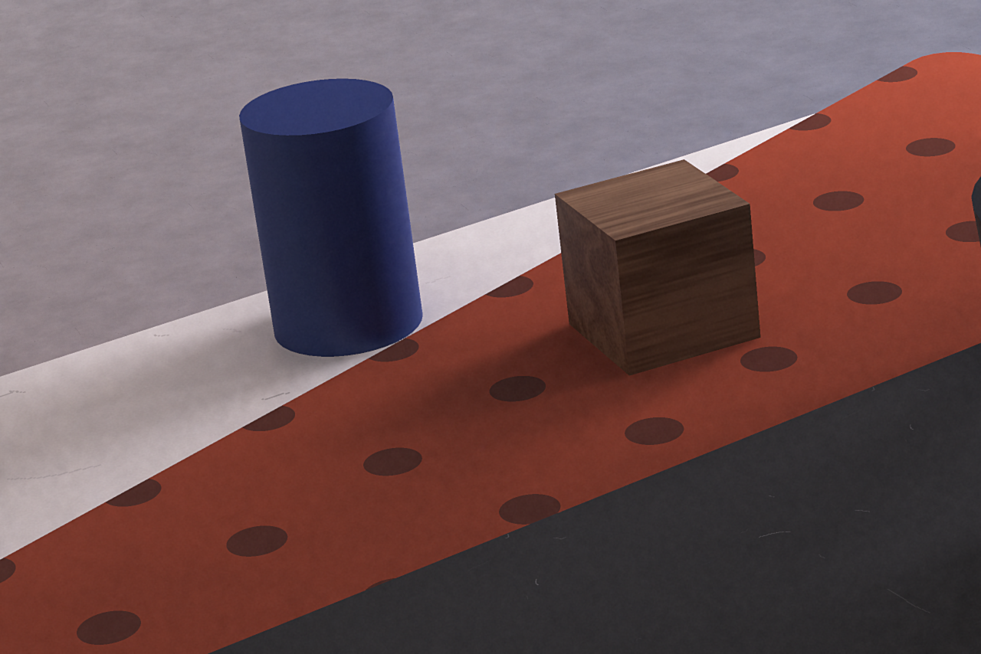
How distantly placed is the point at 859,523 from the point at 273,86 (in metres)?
3.132

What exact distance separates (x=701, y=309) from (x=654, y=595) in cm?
14.9

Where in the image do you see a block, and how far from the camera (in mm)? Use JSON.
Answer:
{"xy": [658, 266], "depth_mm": 793}

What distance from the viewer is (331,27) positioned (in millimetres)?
3982

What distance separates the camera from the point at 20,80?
3.923 metres

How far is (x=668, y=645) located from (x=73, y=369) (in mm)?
268

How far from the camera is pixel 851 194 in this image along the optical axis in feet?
2.966

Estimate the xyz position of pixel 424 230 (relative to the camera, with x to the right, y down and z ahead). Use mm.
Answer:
(-77, -112, 3269)

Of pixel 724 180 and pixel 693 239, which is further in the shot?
pixel 724 180

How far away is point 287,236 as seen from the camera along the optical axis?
0.826m

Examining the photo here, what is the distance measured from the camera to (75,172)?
3.571m

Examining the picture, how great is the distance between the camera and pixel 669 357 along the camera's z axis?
31.72 inches

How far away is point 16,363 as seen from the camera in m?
3.062

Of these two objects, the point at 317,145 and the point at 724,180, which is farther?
the point at 724,180

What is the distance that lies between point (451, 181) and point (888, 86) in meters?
2.420

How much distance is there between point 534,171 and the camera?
3.397m

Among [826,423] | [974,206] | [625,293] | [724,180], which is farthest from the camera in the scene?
[724,180]

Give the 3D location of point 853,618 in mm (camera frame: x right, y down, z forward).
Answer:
(85, 68, 654)
